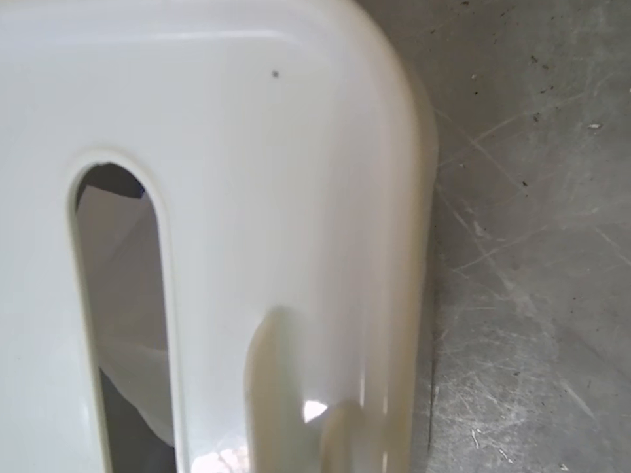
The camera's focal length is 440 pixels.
Q: Check: the point at column 207, row 280 nearer than 2 in to camera? Return a boolean.
A: false
Q: Check: the point at column 605, row 241 nearer than 3 in to camera? Return a boolean.
A: false
Q: Check: the tissue box lid at column 6, row 112 nearer than 2 in to camera? Return a boolean.
A: false
Q: Check: the point at column 16, row 313 nearer than 10 in to camera? Return a boolean.
A: true
Q: Check: the point at column 39, row 8 nearer than 1.6 in to camera? Return a boolean.
A: false
Q: Check: the point at column 584, row 73 nearer than 13 in to camera? Return a boolean.
A: true
Q: I want to know how far the tissue box lid at column 6, row 112 is from the point at column 605, row 241. I need it in inches.
A: about 7.9 in
Q: Guess how far the point at column 220, row 260 is from the lens. I need it in inches.
A: about 3.6 in
